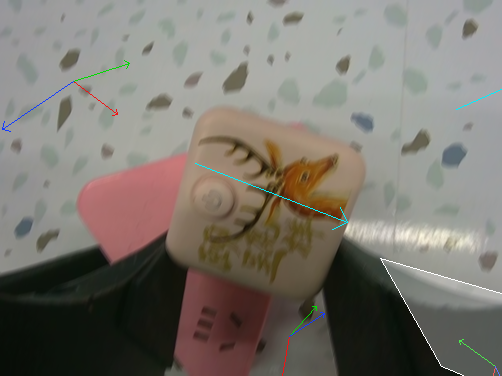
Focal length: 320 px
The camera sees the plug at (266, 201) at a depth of 9.9 cm.
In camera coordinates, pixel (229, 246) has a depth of 10.3 cm.
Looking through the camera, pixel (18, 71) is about 26.2 cm away.
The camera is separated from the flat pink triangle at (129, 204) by 16.9 cm.
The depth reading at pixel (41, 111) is 24.9 cm.
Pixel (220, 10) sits 23.9 cm from the camera.
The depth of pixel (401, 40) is 20.9 cm.
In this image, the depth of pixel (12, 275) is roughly 14.6 cm.
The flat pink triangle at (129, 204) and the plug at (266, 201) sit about 9.9 cm from each other.
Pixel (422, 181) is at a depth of 18.8 cm.
